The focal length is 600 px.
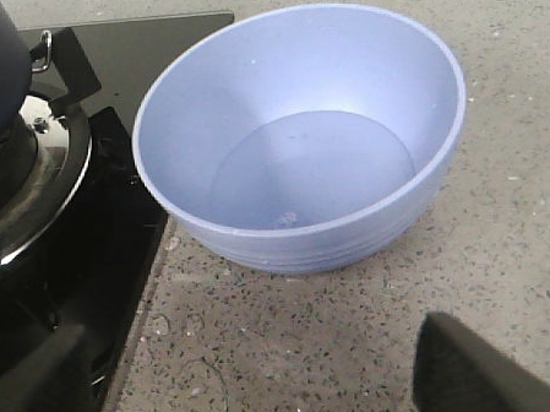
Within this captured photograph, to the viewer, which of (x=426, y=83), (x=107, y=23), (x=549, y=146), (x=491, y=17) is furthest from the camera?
(x=107, y=23)

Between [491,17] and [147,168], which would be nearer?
[147,168]

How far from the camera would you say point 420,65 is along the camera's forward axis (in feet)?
0.929

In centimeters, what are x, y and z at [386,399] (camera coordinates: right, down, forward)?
(4.5, 7.9, 24.9)

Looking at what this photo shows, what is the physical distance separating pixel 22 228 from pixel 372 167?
0.197 meters

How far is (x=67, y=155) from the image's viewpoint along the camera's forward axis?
0.366 metres

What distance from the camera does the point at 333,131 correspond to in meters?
0.322

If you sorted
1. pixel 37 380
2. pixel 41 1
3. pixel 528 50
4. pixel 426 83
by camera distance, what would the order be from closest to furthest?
pixel 37 380 → pixel 426 83 → pixel 528 50 → pixel 41 1

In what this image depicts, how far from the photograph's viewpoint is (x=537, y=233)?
0.931 ft

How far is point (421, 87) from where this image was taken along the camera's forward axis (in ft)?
0.944

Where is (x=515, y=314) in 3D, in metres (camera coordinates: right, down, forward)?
(0.102, 0.046, 0.261)

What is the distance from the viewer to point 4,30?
307 millimetres

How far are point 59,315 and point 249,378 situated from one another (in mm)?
107

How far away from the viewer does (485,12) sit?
0.393 metres

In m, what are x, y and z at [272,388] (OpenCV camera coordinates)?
(-0.001, 0.079, 0.261)

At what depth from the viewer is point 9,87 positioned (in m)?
0.306

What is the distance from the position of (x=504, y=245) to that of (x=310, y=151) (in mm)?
107

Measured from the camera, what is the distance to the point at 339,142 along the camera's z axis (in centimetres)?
32.1

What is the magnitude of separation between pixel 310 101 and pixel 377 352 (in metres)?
0.137

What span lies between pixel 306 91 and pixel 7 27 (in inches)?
6.37

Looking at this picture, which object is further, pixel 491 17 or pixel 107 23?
pixel 107 23

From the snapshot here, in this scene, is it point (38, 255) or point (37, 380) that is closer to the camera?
point (37, 380)

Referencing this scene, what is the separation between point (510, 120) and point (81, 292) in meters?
0.246
